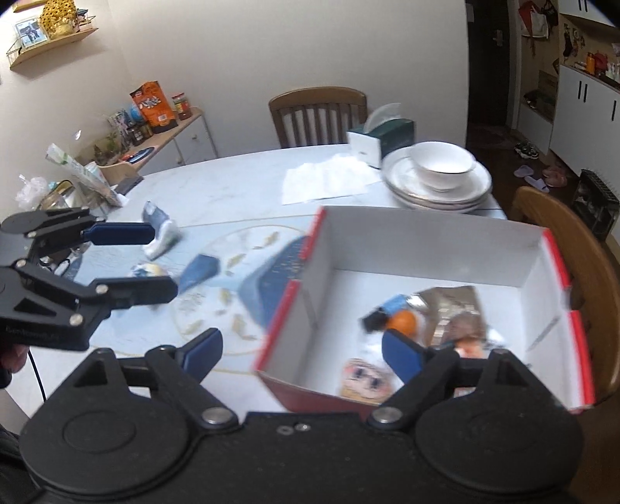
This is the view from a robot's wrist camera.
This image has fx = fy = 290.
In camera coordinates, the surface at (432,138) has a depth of one hundred twenty-two centimetres.
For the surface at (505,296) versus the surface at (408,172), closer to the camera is the surface at (505,296).
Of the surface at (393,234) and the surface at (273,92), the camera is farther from the surface at (273,92).
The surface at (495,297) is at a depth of thirty-two centimetres.
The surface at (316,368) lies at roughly thirty-one centimetres from the camera.
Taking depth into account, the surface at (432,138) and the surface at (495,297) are one hundred eighteen centimetres apart.
